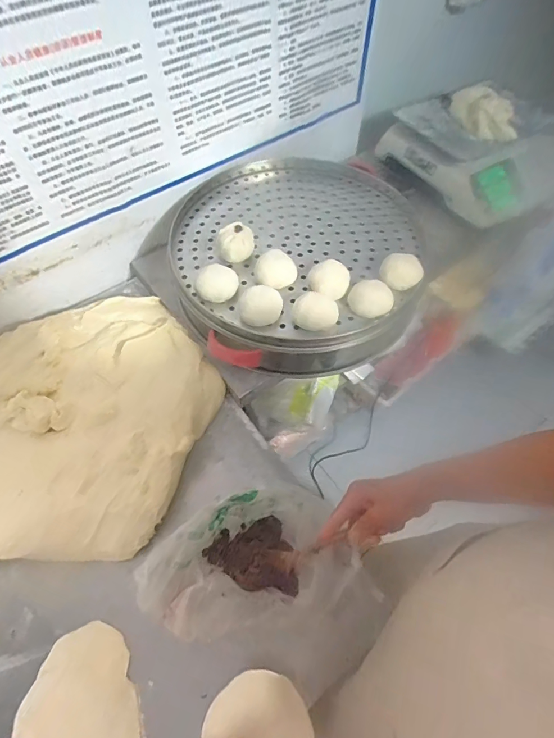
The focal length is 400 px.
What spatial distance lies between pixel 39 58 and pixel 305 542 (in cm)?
74.1

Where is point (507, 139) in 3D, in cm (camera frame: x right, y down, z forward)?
(53.0, -52.9, 92.9)

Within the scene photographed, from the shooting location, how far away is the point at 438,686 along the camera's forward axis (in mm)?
368

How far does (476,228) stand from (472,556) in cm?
88.5

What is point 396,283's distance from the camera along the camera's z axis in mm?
698

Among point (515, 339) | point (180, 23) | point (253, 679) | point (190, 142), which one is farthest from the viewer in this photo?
point (515, 339)

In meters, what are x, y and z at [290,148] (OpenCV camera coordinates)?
(0.030, -0.478, 0.876)

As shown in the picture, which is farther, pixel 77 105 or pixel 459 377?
pixel 459 377

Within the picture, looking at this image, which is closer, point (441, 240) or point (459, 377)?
point (441, 240)

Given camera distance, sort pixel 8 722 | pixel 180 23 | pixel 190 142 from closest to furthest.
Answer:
pixel 8 722, pixel 180 23, pixel 190 142

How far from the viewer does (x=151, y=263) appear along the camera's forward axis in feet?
2.729

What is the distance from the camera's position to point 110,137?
0.659 meters

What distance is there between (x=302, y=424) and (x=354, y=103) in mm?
757

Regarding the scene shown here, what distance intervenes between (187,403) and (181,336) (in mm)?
120

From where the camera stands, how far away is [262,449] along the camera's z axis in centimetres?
68.6

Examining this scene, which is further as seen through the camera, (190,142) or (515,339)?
(515,339)

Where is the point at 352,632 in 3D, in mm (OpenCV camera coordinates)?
(97, 341, 524)

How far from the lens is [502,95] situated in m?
0.945

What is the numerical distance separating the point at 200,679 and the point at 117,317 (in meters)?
0.559

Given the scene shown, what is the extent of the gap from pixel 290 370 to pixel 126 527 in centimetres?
34.8

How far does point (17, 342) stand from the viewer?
2.160 ft

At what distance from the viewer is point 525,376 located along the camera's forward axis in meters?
1.776

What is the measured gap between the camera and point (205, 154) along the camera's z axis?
0.784m
